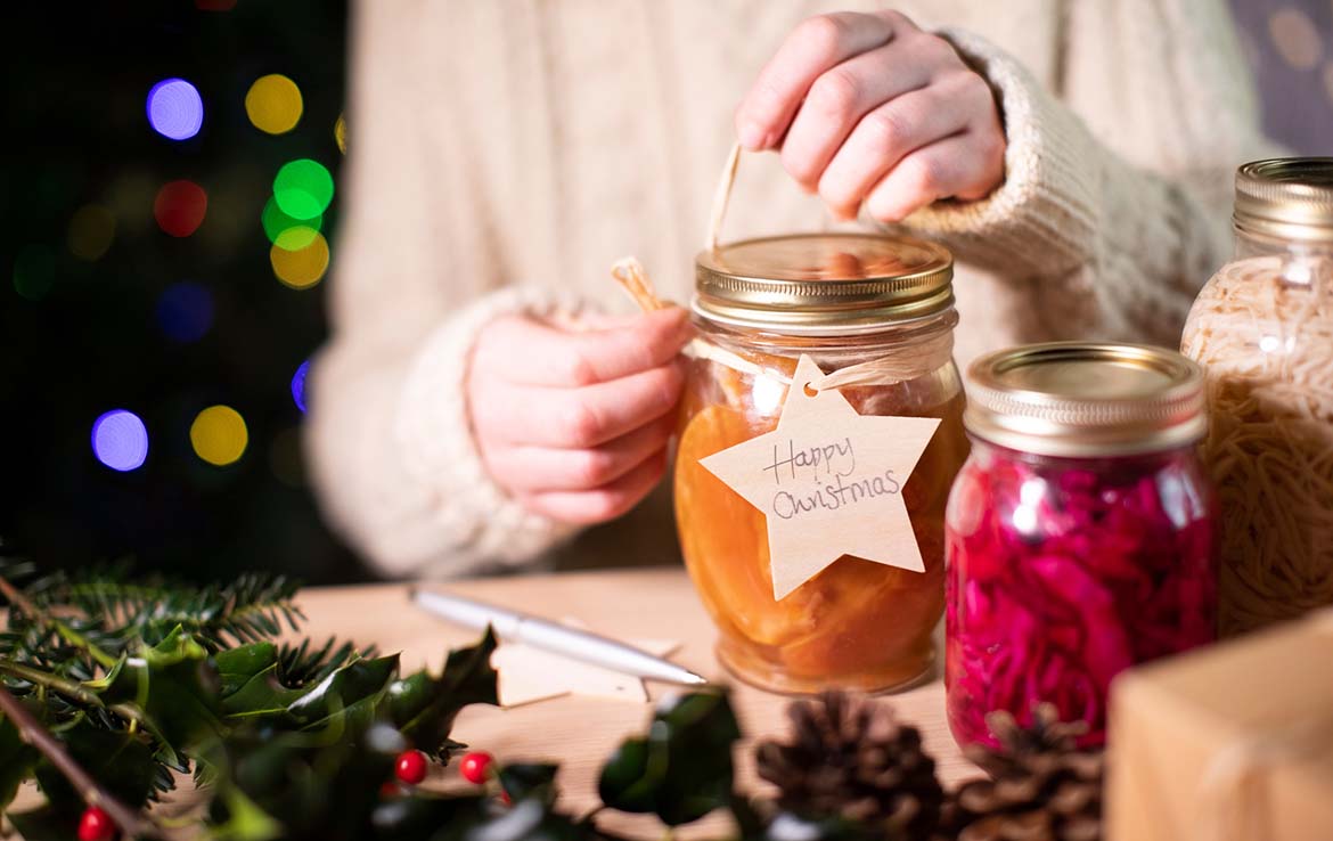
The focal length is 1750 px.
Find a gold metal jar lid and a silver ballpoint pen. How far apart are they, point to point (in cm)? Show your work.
Gold metal jar lid: at (824, 282), depth ≈ 58.0 cm
Silver ballpoint pen: at (555, 637), depth ≈ 65.6 cm
Gap across the image ≈ 15.8 cm
Depth gap = 65.6 - 58.0 = 7.6 cm
Straight-line distance = sqrt(gap across the image^2 + depth gap^2) = sqrt(15.8^2 + 7.6^2) = 17.5 cm
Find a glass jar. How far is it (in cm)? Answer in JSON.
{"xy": [743, 402], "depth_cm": 60.6}
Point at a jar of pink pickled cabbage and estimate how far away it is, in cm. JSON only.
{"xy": [1073, 531], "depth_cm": 51.6}
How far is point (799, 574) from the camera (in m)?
0.595
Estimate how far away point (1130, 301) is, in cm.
75.8
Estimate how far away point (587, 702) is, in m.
0.628
